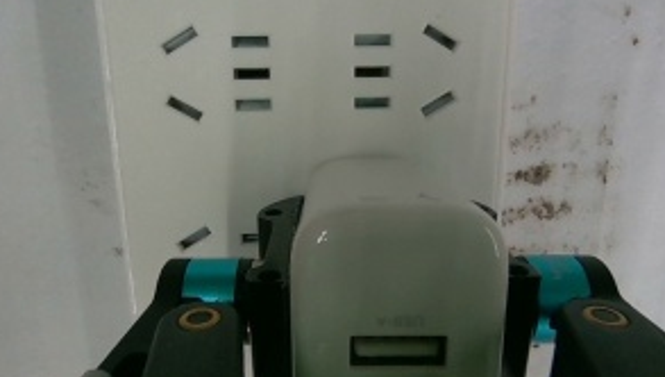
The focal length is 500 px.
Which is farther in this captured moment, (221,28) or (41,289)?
(41,289)

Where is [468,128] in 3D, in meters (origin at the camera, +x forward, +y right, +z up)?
(0.109, 0.030, 0.013)

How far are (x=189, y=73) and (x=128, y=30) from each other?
1.4cm

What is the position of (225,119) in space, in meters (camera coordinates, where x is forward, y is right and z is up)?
(0.103, -0.022, 0.014)

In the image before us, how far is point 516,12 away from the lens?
133mm

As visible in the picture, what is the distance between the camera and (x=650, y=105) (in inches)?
5.58

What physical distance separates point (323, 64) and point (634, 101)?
0.094 metres

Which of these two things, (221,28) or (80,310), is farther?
(80,310)

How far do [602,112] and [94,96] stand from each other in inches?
5.44

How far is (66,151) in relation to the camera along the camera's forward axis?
129mm

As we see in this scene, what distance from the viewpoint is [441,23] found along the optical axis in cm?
10.4

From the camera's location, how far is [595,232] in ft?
0.486

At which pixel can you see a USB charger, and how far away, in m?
(396, 312), 0.066 m

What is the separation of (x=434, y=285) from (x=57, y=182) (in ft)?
0.360

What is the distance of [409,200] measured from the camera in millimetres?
66

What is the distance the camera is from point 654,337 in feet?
0.218

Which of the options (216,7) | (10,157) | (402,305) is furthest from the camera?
(10,157)

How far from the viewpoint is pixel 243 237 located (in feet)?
0.356
